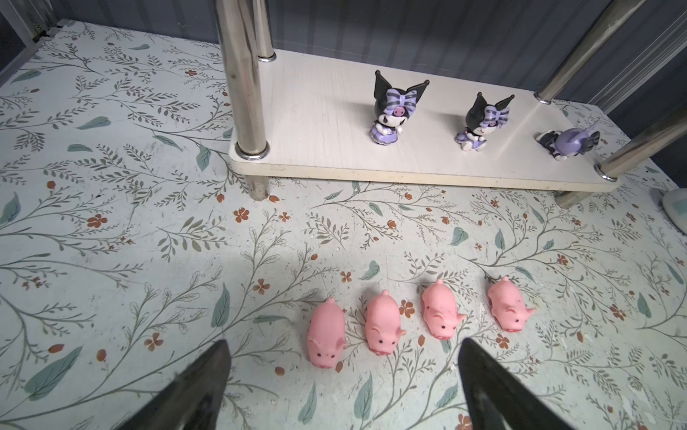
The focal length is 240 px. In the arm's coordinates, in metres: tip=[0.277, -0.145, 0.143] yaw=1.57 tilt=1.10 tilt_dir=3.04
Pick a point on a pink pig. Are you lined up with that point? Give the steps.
Pink pig: pixel (509, 309)
Spot straight below the gripper: (312, 379)
Error right in the image ≈ 0.191 m
Error up in the image ≈ 0.054 m
Image right, in the arm's axes = (cos(yaw), sin(yaw)) = (cos(1.57), sin(1.57)) = (0.001, 1.000)
Image up, in the arm's axes = (-sin(yaw), cos(yaw)) = (-1.000, 0.001)
Move = error right × image right + error up × image up = 0.191 × (0.001, 1.000) + 0.054 × (-1.000, 0.001) = (-0.054, 0.191) m
Goal = tip + move = (0.277, -0.145) + (-0.054, 0.191) = (0.223, 0.046) m
Length of the move = √((-0.054)² + 0.191²) = 0.198 m
Lined up (within 0.02 m)? 0.198 ≥ 0.02, so no
